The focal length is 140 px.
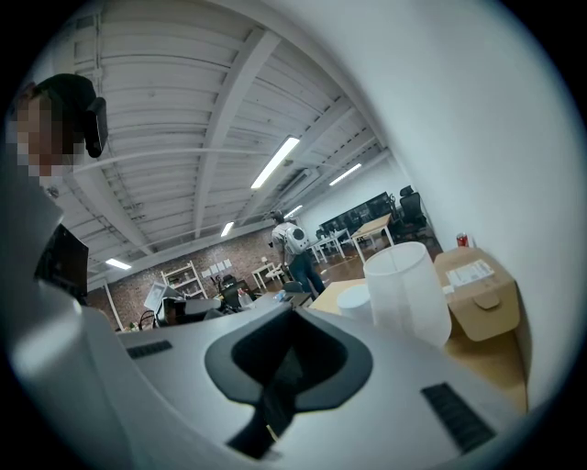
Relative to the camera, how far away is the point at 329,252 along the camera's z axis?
5380 mm

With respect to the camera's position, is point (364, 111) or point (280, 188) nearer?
point (364, 111)

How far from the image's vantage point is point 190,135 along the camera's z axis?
137.6cm

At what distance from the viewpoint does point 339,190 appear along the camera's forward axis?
4.648 metres

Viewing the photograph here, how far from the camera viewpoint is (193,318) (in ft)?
0.710

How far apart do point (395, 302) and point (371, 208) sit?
15.994 ft

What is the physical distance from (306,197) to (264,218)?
170.7 cm

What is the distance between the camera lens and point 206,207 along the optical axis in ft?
11.003

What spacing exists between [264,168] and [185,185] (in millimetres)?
1648

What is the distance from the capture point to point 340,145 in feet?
11.053

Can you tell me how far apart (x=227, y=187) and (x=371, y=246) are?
165.94 inches

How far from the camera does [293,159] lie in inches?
88.20

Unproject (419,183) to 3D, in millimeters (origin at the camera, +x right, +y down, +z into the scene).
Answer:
(1959, -777, 1645)

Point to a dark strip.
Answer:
[272, 398]

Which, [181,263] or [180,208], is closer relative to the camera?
[180,208]

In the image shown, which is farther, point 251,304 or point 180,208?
point 180,208

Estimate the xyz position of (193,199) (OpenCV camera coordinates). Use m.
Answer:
(-2.306, -0.773, 2.754)

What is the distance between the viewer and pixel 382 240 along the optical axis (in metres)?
3.587
